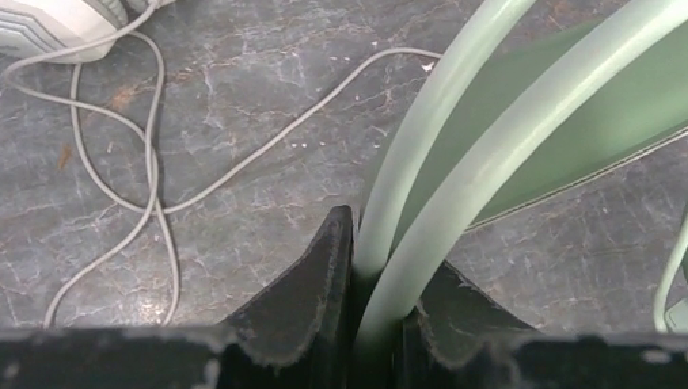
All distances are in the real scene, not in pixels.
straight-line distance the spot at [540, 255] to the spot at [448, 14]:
208 mm
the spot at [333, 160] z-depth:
441 mm
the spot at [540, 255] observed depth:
449 mm
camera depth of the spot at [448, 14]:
471 mm
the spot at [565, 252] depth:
453 mm
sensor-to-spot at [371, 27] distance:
461 mm
